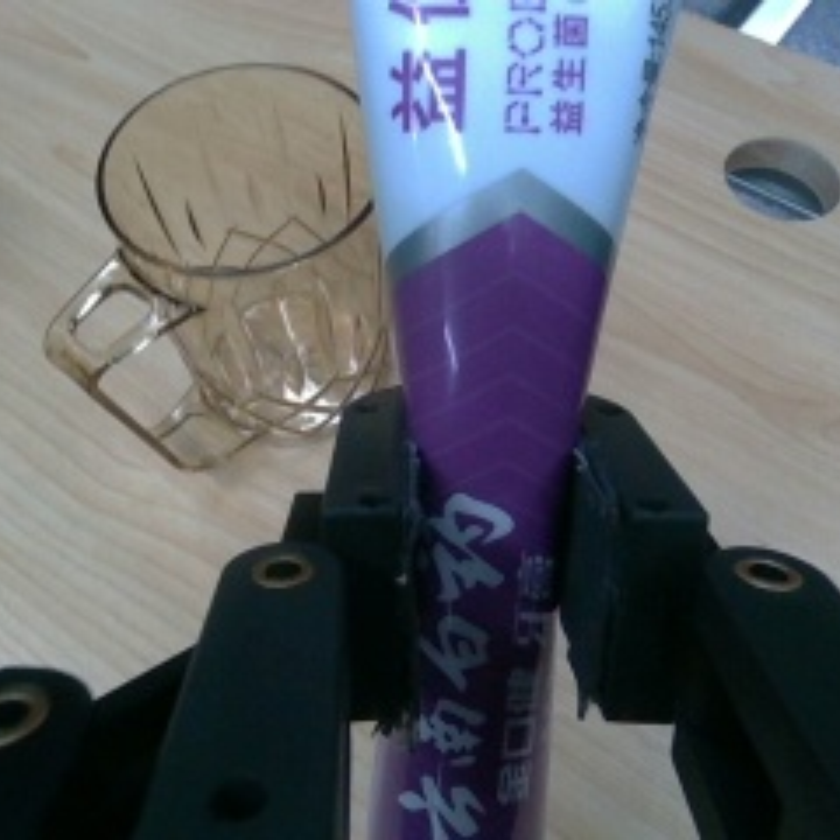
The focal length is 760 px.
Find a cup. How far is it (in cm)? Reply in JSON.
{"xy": [239, 274], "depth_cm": 18.0}
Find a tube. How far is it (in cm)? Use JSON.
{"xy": [505, 82], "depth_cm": 7.1}
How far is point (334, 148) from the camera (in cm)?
23.6
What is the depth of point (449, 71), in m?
0.07
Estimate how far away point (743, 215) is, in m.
0.32
